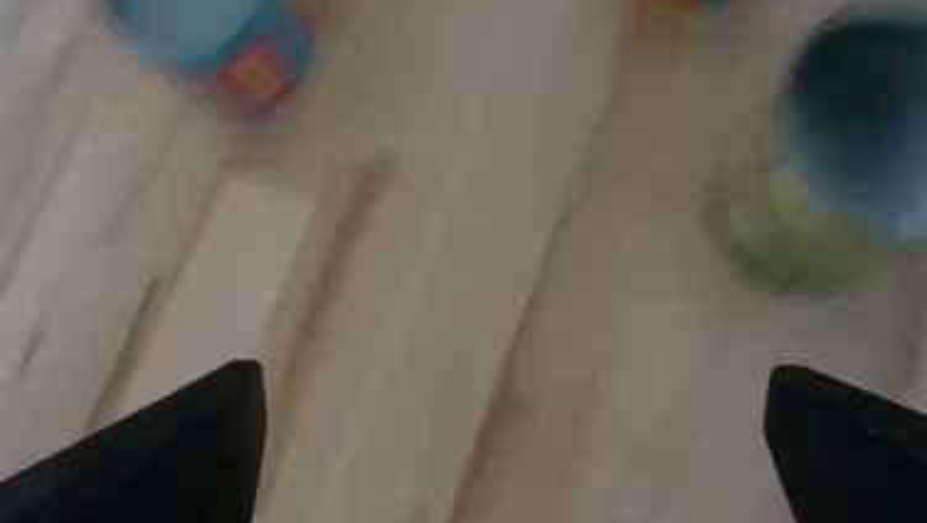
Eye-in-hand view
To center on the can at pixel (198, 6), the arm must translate left.
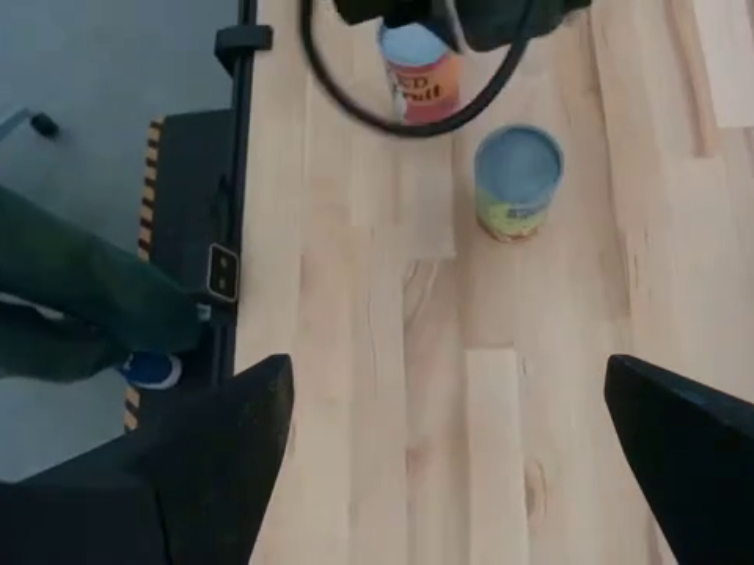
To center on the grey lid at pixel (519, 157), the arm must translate right.
